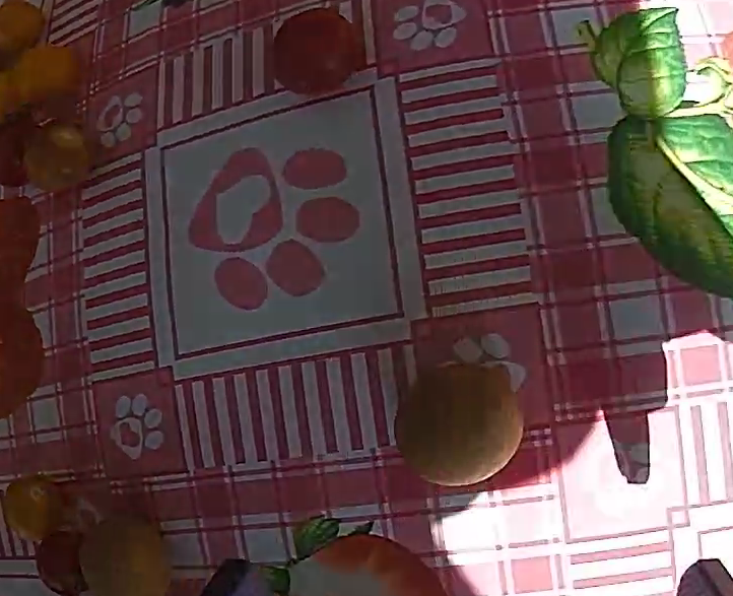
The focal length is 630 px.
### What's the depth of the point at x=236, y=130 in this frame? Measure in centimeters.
Its depth is about 17.1 centimeters.

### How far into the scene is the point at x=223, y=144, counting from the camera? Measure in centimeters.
The camera is 17.1 centimeters from the point at x=223, y=144.

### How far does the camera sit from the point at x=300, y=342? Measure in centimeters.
About 15.7 centimeters.

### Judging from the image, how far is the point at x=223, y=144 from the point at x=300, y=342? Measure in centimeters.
The distance is about 6.2 centimeters.

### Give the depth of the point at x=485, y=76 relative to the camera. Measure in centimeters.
15.2 centimeters from the camera.

